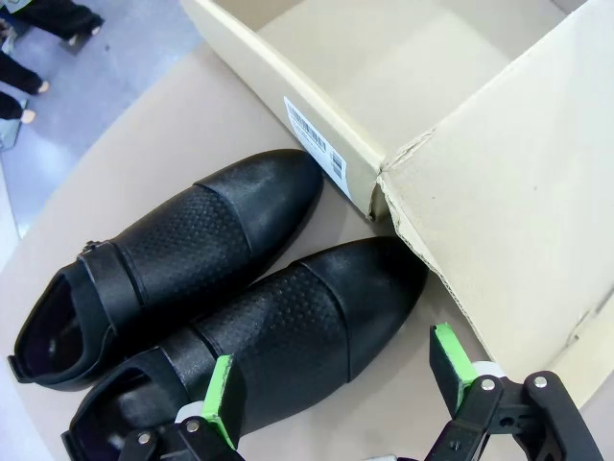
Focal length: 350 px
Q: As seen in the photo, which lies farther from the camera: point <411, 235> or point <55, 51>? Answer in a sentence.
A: I think point <55, 51>.
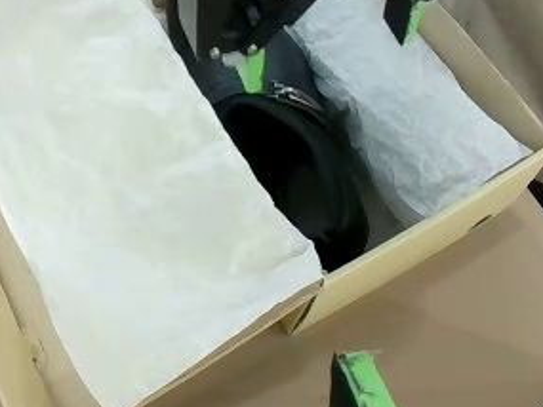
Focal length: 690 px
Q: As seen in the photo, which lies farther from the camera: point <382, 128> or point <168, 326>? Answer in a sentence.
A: I think point <382, 128>.
